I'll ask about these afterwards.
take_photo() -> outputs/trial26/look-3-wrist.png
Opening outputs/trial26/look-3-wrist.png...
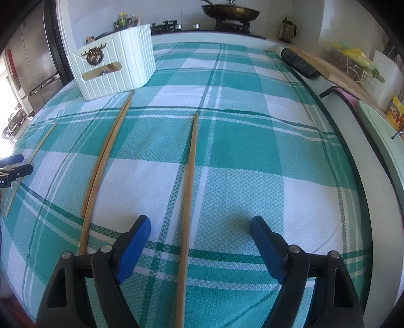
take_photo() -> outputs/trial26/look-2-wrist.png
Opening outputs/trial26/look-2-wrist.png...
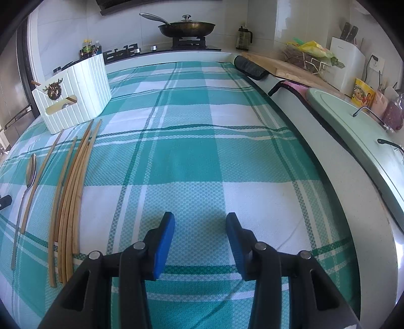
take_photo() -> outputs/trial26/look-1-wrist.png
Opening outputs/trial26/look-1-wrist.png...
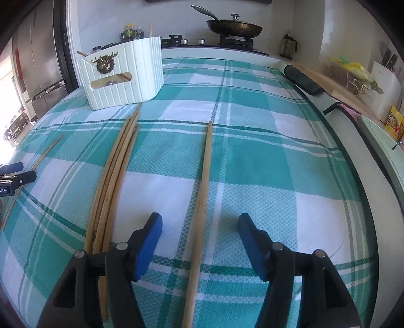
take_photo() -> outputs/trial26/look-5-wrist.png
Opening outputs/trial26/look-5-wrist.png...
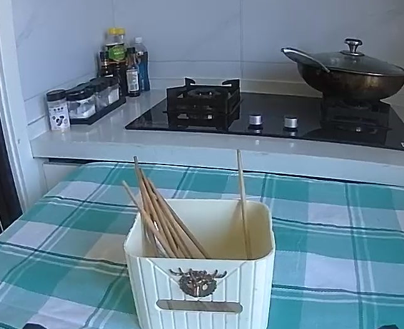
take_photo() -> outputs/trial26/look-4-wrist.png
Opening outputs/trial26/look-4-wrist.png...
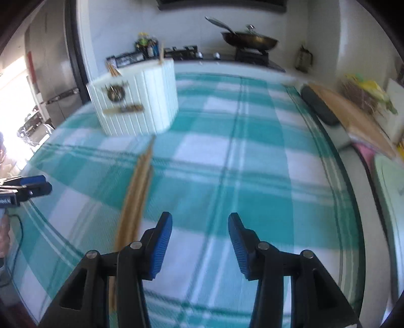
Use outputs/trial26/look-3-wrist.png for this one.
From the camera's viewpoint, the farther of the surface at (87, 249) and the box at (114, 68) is the box at (114, 68).
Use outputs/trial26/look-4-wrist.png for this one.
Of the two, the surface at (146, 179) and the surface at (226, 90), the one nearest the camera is the surface at (146, 179).
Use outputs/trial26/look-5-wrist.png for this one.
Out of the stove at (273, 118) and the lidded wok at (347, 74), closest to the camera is the lidded wok.
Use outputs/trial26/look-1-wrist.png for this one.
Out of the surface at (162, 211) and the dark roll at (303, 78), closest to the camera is the surface at (162, 211).
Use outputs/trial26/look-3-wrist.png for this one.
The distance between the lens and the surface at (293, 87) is 24.9 centimeters.
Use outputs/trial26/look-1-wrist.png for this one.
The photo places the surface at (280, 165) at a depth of 15.9 centimeters.
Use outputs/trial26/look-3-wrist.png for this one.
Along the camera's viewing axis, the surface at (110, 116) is 20.0 centimeters out.
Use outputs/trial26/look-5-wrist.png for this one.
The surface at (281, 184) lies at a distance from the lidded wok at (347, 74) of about 33.4 centimeters.
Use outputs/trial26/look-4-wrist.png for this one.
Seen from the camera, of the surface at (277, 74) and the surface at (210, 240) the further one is the surface at (277, 74).
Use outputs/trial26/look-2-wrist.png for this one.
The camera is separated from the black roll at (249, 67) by 31.9 centimeters.
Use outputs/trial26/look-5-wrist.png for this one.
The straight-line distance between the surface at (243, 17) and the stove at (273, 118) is 46.4 centimeters.
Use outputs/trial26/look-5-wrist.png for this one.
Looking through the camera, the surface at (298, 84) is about 131.3 centimeters away.
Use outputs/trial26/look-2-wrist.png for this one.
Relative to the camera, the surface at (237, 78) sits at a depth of 37.5 centimeters.
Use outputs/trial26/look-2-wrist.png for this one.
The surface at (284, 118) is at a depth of 22.1 centimeters.
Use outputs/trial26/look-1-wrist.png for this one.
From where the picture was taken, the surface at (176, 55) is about 53.0 centimeters away.
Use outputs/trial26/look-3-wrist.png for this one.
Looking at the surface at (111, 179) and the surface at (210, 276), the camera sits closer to the surface at (210, 276).
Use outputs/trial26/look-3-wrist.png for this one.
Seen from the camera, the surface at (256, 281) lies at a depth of 9.0 centimeters.
